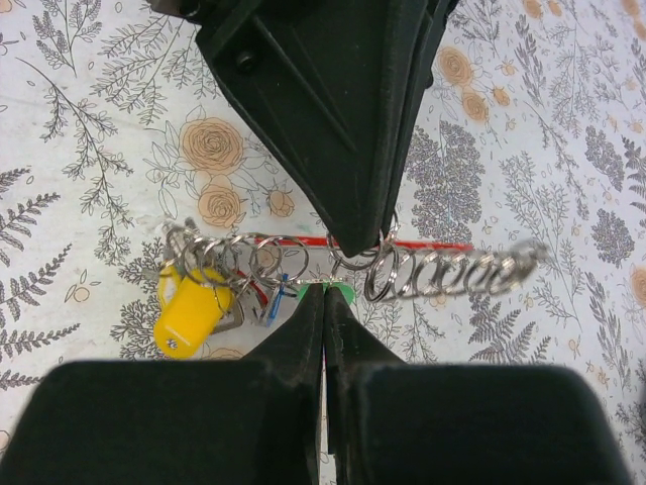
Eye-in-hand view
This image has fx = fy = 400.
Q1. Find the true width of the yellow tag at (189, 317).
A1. 0.026 m

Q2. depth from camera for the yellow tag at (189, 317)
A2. 0.198 m

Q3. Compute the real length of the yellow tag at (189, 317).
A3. 0.040 m

